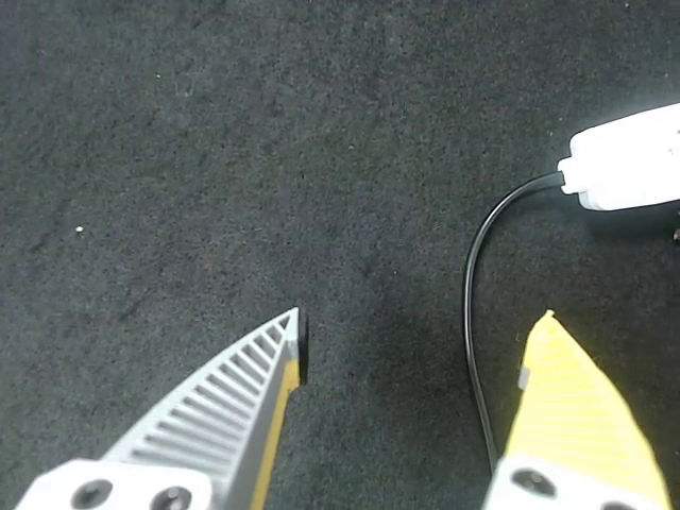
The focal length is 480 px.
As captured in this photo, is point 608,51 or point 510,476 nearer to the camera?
point 510,476

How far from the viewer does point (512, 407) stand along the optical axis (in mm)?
162

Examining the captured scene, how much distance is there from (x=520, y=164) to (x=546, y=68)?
37mm

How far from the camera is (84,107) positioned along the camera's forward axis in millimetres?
176

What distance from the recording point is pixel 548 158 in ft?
0.564

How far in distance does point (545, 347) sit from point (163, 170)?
5.32 inches

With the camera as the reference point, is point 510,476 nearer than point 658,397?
Yes

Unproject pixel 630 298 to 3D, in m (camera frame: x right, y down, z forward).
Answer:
(0.103, 0.017, 0.166)

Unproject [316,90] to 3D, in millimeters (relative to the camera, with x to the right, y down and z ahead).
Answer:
(-5, -57, 176)

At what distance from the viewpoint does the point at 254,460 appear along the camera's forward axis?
0.088 meters

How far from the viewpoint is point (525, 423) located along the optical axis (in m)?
0.084

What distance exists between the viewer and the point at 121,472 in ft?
0.240

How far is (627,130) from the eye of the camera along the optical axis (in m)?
0.152

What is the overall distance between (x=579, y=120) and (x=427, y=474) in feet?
0.438

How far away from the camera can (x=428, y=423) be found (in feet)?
0.531

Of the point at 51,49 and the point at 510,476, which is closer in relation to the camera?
the point at 510,476

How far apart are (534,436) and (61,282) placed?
156 mm
